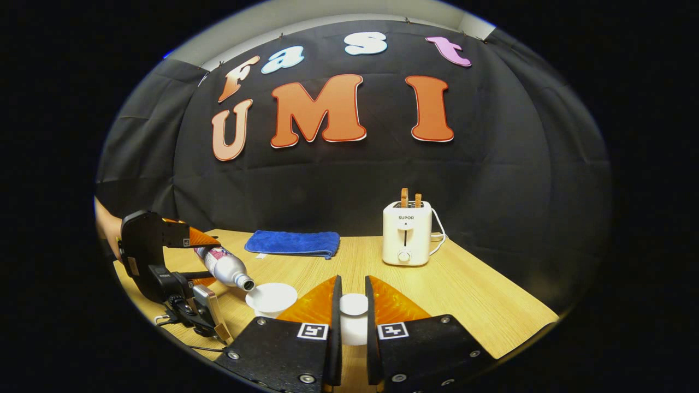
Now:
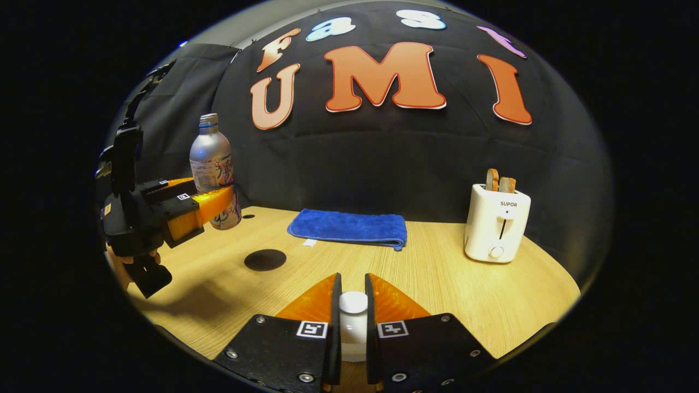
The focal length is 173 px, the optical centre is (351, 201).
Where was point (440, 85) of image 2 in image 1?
[363, 117]
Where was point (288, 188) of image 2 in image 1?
[244, 212]
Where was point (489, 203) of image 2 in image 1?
[390, 218]
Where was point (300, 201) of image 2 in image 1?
[255, 223]
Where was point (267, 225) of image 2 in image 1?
[228, 244]
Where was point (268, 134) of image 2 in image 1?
[226, 165]
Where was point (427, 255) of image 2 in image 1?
[350, 262]
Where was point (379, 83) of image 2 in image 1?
[312, 120]
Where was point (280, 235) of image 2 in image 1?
[238, 251]
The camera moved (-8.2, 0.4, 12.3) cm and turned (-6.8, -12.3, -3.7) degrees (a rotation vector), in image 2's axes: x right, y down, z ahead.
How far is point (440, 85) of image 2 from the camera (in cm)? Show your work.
Same point in image 1: (363, 117)
Lens distortion: too large to triangulate
Depth ≈ 33.9 cm
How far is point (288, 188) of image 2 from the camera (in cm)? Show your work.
Same point in image 1: (244, 212)
Lens distortion: too large to triangulate
Depth ≈ 66.4 cm
